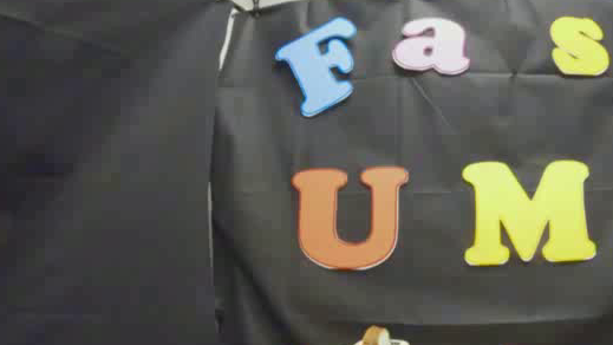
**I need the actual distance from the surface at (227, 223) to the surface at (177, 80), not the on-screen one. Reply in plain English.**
Going straight from the surface at (227, 223) to the surface at (177, 80) covers 51.7 cm.

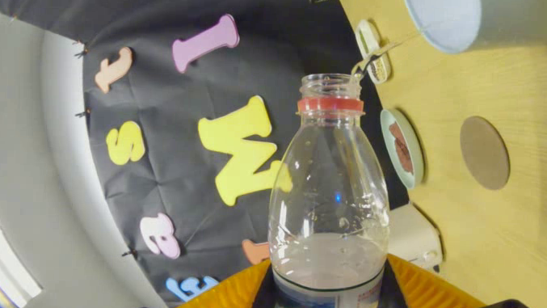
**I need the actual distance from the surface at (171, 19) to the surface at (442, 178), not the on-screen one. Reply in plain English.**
Going straight from the surface at (171, 19) to the surface at (442, 178) covers 117.6 cm.

